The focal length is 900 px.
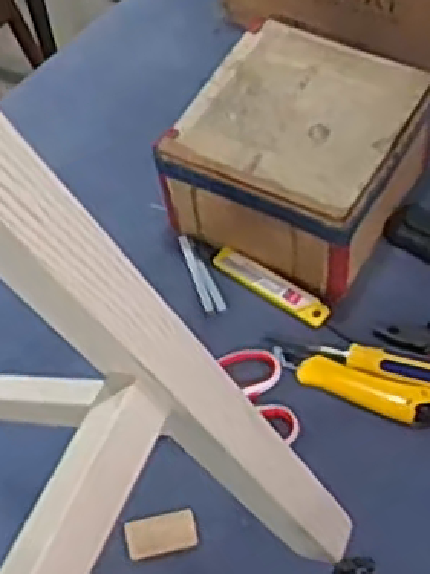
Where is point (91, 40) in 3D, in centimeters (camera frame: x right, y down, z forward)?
(-17.0, -33.9, 124.8)

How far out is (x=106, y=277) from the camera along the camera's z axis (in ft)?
1.317

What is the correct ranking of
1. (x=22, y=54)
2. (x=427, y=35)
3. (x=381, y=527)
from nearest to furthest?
(x=381, y=527) < (x=427, y=35) < (x=22, y=54)

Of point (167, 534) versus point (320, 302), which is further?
point (320, 302)

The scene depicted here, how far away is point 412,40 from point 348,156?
9.11 inches

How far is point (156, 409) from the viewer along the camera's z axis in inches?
17.02

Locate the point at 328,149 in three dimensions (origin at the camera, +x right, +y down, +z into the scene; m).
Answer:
(0.112, -0.136, 0.891)

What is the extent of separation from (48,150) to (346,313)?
454 mm

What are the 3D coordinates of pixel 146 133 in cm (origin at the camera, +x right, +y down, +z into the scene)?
(-8.3, -18.6, 110.0)

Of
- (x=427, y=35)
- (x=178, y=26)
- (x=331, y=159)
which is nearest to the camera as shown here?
(x=331, y=159)

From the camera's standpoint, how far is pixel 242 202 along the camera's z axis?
0.871 metres

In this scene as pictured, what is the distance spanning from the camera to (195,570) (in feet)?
2.557

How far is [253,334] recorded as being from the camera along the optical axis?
911mm

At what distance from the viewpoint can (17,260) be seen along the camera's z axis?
0.378m

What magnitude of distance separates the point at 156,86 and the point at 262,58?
0.241 m

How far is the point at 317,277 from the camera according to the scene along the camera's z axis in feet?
2.982

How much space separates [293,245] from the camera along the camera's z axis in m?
0.891

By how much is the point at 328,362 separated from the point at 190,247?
20.0 cm

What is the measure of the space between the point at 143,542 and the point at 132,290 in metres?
0.441

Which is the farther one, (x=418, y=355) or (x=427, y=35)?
(x=427, y=35)

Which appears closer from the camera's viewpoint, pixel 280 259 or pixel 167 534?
pixel 167 534

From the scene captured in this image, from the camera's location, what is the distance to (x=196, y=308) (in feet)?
3.057

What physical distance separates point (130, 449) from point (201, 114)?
1.750 feet
